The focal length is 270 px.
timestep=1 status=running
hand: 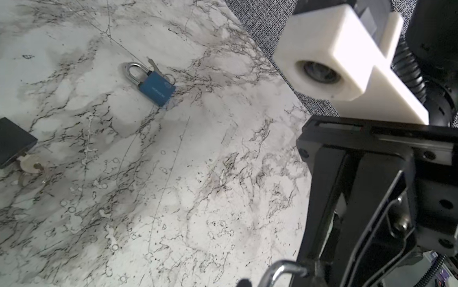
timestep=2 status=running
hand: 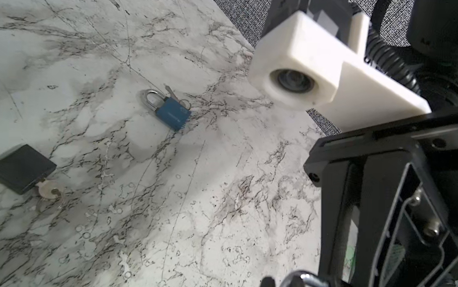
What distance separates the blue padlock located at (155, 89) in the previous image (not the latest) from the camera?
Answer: 37.2 cm
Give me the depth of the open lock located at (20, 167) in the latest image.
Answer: 25.9 cm
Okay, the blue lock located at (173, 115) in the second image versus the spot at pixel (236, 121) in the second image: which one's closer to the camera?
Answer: The blue lock located at (173, 115) in the second image
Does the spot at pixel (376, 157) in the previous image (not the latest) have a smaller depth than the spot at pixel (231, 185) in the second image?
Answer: Yep
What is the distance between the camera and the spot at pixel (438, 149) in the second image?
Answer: 11.3 cm
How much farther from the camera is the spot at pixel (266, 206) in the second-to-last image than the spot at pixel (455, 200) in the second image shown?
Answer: 28.7 cm
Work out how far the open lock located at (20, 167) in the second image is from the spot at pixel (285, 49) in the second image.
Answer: 25.1 cm
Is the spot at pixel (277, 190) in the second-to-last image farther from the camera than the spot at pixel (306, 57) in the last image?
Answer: Yep
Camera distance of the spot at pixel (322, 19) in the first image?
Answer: 9.6 cm
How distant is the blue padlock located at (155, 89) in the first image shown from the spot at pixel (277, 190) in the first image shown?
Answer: 22.7 cm
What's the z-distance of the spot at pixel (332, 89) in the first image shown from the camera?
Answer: 11.2 cm
